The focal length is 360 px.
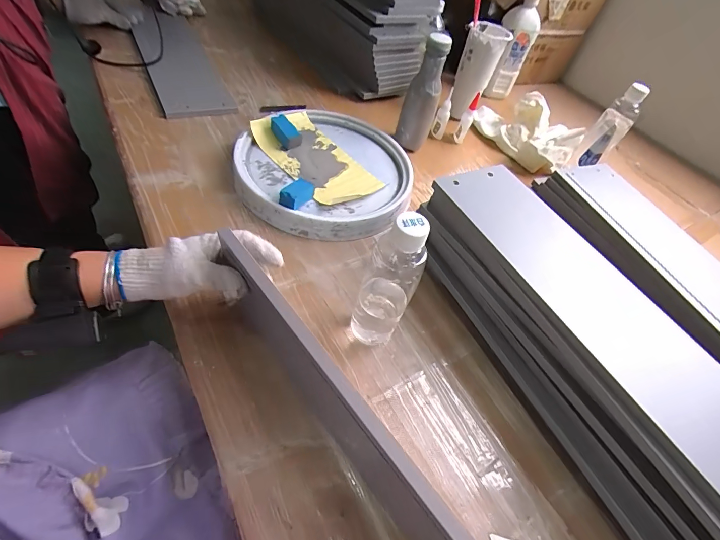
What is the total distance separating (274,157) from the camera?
0.596 meters

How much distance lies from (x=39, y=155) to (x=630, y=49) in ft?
4.939

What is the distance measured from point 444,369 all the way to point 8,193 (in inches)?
37.73

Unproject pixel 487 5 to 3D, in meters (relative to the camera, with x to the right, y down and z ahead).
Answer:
(0.313, -0.651, 0.892)

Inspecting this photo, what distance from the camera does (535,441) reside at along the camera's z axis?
0.421m

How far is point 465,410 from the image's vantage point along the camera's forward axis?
1.388ft

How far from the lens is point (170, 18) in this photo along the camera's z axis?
2.815 ft

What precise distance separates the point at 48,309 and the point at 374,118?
752 mm

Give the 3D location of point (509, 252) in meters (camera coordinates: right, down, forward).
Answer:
(0.240, -0.028, 0.584)

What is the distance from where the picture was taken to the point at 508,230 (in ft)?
1.853

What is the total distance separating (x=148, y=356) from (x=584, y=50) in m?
1.356

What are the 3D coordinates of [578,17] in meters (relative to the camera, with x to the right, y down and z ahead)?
(0.571, -0.662, 0.951)

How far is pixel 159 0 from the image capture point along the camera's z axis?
810 mm

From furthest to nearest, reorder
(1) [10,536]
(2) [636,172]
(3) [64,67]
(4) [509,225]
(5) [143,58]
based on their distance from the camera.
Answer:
1. (2) [636,172]
2. (5) [143,58]
3. (3) [64,67]
4. (4) [509,225]
5. (1) [10,536]

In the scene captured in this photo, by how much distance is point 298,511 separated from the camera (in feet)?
1.096

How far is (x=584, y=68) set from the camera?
1.119 m

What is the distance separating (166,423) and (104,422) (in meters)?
0.065

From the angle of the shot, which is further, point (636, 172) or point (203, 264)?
point (636, 172)

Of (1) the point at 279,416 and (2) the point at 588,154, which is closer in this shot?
(1) the point at 279,416

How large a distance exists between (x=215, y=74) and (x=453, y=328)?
0.727m

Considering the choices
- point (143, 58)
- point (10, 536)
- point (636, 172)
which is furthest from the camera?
point (636, 172)

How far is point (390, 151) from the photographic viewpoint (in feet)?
2.178
